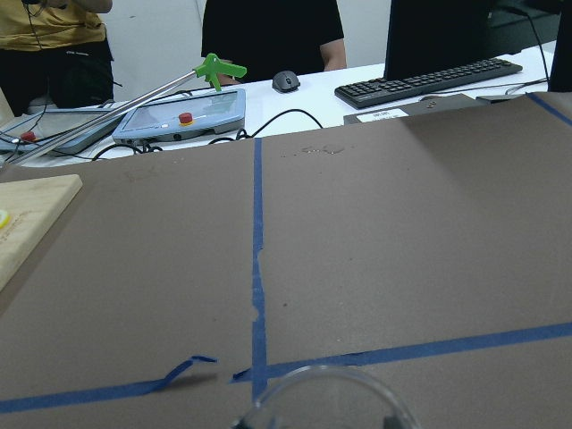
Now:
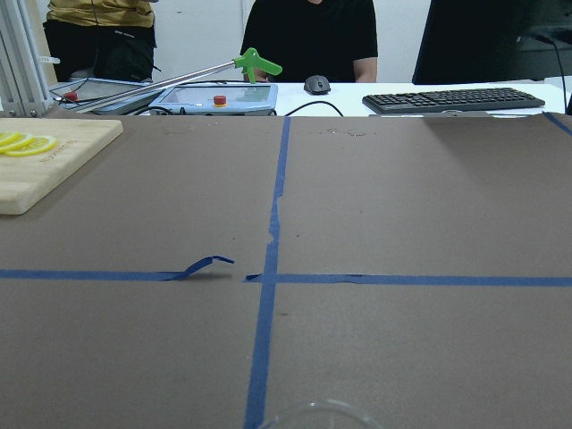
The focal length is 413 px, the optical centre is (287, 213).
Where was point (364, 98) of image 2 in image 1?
[336, 90]
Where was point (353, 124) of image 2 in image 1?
[329, 138]
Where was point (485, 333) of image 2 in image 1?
[510, 417]
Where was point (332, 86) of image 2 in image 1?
[301, 79]
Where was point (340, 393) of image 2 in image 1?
out of view
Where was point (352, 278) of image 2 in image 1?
[352, 358]
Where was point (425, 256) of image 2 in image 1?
[429, 312]
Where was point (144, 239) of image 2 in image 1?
[115, 337]
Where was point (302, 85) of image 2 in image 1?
[270, 83]
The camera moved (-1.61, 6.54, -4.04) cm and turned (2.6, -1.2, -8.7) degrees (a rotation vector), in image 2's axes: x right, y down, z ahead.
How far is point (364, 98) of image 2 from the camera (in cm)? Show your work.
Same point in image 1: (336, 90)
Lens distortion: small
Without the rotation = (336, 90) rotated by (-2.6, 1.2, 8.7) degrees = (361, 119)
Parallax in y = 119 - 98 = 21 px
Pixels from centre = 119 - 213 = -94 px
Depth = (focal length * move down - pixels from centre * move ahead) / parallax = (413 * 6.54 - (-94) * (-4.04)) / 21 = (2701.02 - 379.76) / 21 = 2321.26 / 21 = 110.5 cm
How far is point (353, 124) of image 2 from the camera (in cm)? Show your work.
Same point in image 1: (329, 138)
Lens distortion: small
Without the rotation = (329, 138) rotated by (-2.6, 1.2, 8.7) degrees = (347, 165)
Parallax in y = 165 - 124 = 41 px
Pixels from centre = 165 - 213 = -48 px
Depth = (focal length * move down - pixels from centre * move ahead) / parallax = (413 * 6.54 - (-48) * (-4.04)) / 41 = (2701.02 - 193.92) / 41 = 2507.1 / 41 = 61.1 cm
